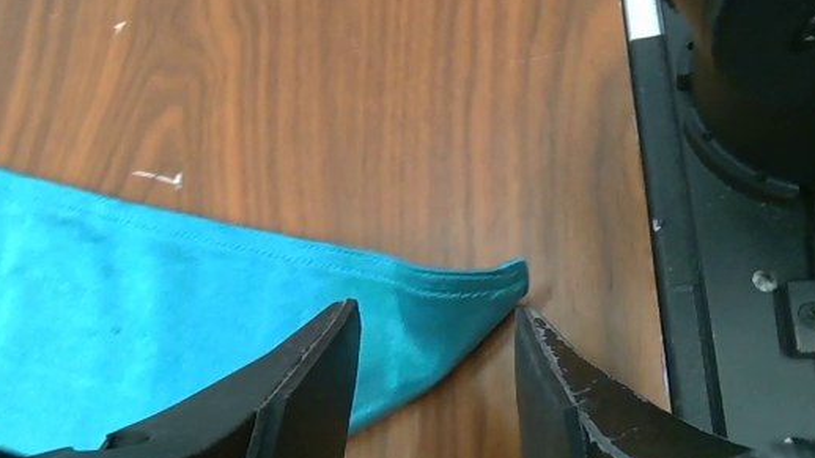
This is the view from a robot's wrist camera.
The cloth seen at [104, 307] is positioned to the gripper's left.
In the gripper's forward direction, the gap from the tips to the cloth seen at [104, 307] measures 4.2 centimeters.
